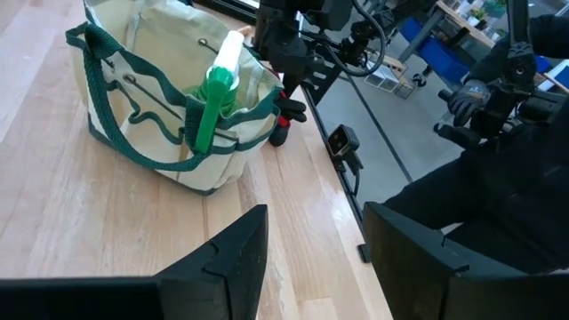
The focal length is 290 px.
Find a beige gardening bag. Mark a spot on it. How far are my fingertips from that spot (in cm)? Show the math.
Where the fingertips would meet: pixel (313, 212), depth: about 11.0 cm
Beige gardening bag: pixel (143, 98), depth: about 24.1 cm
Ahead = object depth - fingertip depth = 24.1 - 11.0 = 13.1 cm
Right of the fingertips: about -13.1 cm
Down from the fingertips: about -7.3 cm
Total distance = sqrt(ahead^2 + right^2 + down^2) = sqrt(13.1^2 + (-13.1)^2 + (-7.3)^2) = 19.9 cm
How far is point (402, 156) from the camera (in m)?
2.742
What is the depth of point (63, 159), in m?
0.288
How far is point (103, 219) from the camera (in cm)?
26.9
